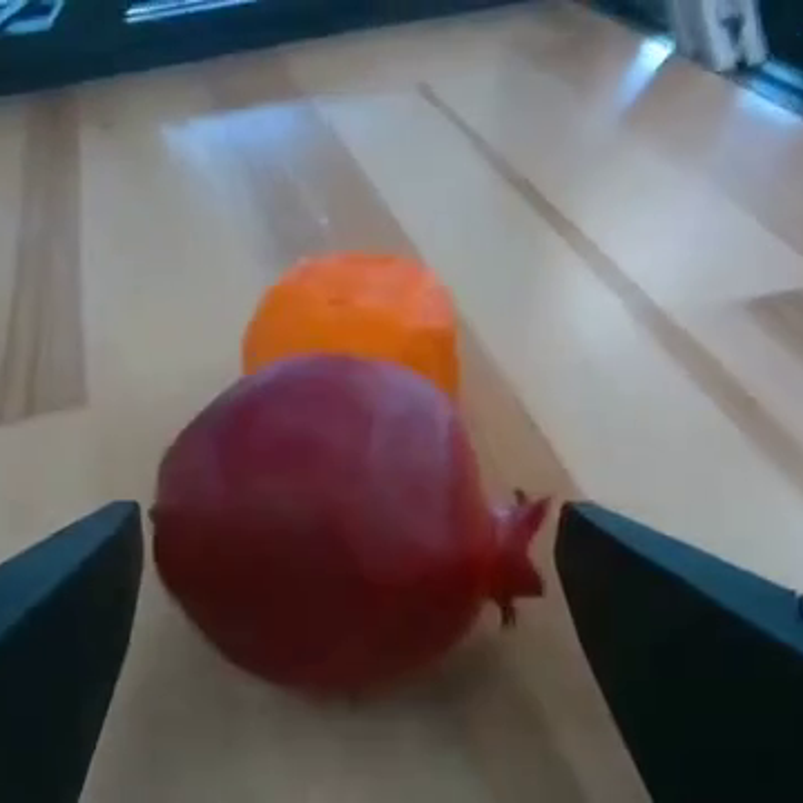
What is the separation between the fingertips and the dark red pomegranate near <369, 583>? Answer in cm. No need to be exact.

That's about 2 cm.

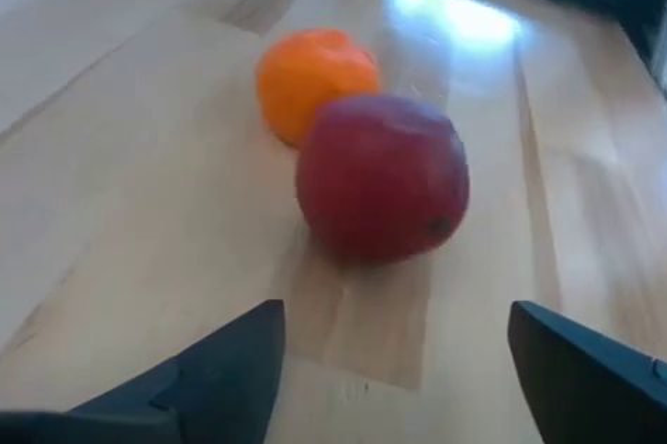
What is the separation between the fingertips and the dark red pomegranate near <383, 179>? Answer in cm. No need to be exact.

That's about 3 cm.

